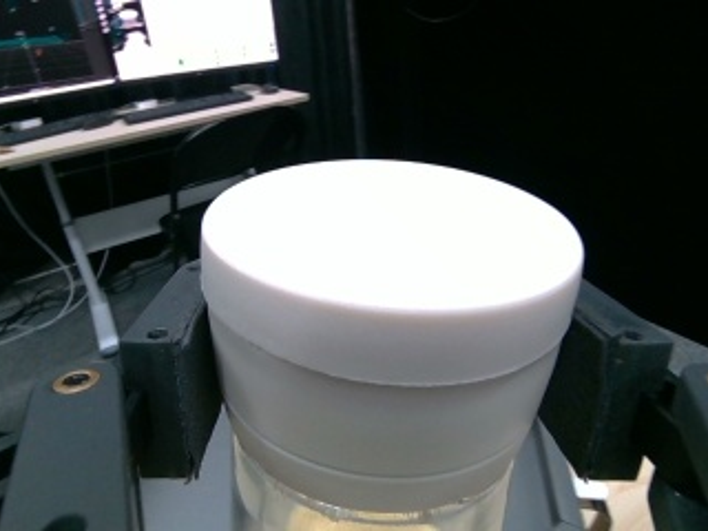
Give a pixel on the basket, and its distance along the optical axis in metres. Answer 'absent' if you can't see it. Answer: absent
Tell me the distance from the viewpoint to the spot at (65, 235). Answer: about 1.76 m
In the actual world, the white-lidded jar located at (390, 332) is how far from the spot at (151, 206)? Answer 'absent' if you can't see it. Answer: about 2.11 m
